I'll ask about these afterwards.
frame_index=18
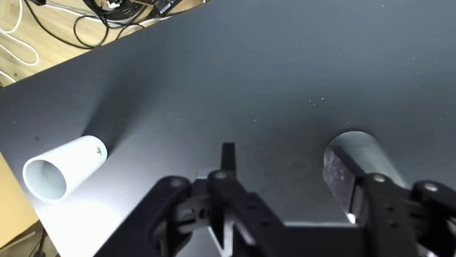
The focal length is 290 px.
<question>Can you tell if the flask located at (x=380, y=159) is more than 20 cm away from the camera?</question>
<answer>Yes.</answer>
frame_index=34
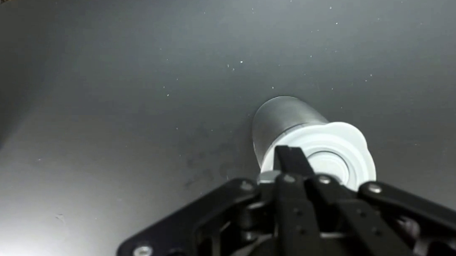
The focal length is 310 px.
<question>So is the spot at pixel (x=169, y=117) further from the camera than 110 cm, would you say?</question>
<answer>No.</answer>
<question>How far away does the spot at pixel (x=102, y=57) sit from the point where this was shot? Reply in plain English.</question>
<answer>About 46 cm from the camera.</answer>
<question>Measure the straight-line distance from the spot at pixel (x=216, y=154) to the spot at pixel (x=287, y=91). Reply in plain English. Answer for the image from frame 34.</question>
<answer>Just about 15 cm.</answer>
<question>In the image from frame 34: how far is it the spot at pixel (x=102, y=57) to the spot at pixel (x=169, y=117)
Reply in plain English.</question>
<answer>Roughly 13 cm in a straight line.</answer>
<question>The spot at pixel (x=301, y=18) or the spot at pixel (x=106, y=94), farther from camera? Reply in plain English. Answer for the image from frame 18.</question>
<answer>The spot at pixel (x=106, y=94) is farther.</answer>
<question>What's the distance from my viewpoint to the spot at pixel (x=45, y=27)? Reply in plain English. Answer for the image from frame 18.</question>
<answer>Maybe 141 cm.</answer>
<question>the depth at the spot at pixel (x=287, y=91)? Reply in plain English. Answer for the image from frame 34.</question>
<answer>That's 45 cm.</answer>
